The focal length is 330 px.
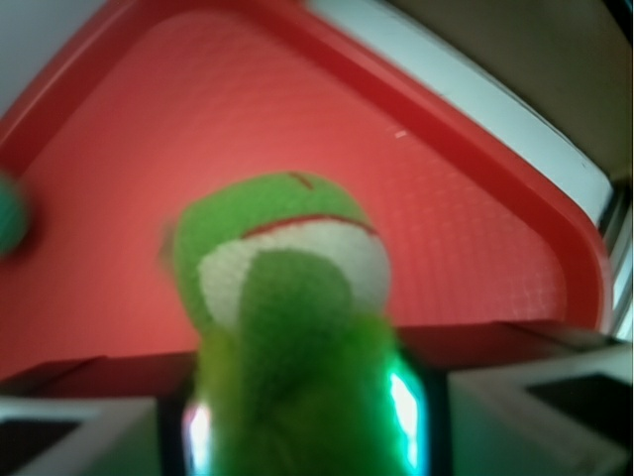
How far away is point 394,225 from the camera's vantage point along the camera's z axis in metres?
0.166

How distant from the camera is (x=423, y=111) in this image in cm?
15.8

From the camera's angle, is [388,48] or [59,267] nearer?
[59,267]

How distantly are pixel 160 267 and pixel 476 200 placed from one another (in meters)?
0.165

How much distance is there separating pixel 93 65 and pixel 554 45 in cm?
23.2

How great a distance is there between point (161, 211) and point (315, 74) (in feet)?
0.351

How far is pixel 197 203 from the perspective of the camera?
0.527 ft

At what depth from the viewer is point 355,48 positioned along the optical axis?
0.513ft

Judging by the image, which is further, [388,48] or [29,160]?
[388,48]

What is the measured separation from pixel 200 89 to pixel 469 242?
6.32 inches

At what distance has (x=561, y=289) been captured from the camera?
167 mm

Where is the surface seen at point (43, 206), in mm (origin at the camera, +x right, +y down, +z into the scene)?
(-130, -18, 156)

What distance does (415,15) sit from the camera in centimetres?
18.2

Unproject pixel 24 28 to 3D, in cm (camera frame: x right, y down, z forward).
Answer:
(-13.9, -10.8, 14.3)

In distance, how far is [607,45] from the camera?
0.128 metres

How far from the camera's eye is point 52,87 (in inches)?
5.80

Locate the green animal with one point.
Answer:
(287, 328)
